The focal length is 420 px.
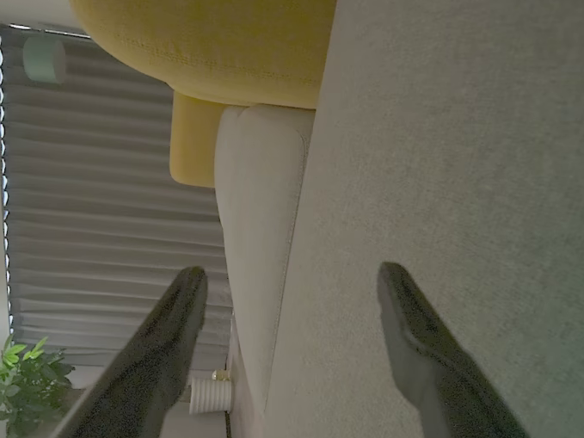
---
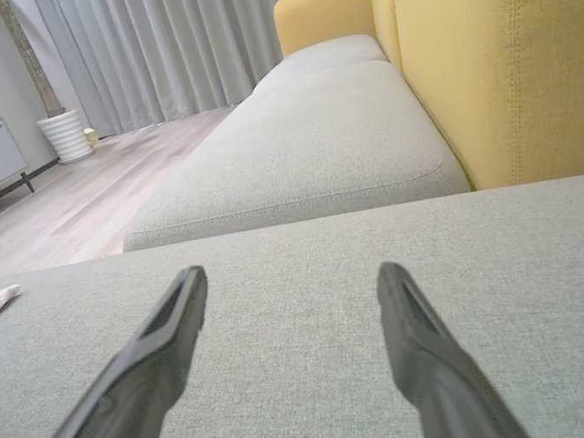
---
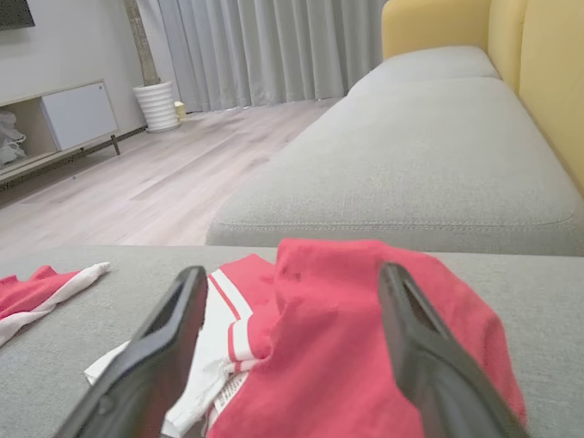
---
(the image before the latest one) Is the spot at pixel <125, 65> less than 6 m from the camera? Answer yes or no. yes
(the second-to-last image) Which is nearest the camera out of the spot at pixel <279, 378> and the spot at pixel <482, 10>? the spot at pixel <279, 378>
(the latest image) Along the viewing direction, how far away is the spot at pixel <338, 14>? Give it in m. 3.53 m
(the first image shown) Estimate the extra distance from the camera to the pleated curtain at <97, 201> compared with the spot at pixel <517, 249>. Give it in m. 3.59 m
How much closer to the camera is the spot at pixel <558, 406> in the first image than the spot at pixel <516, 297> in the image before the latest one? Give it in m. 0.13 m
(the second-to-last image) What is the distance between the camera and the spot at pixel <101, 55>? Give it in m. 3.79 m
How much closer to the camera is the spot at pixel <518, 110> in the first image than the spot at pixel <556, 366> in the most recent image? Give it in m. 0.09 m
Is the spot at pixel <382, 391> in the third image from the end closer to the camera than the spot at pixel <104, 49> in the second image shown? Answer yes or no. yes
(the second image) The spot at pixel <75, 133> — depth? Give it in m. 3.38 m
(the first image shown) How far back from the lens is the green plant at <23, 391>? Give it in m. 3.04 m
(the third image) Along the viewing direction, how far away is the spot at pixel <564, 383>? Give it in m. 0.23 m
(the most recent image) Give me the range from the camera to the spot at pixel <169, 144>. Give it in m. 3.04 m
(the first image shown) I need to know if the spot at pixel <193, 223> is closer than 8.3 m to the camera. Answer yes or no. yes
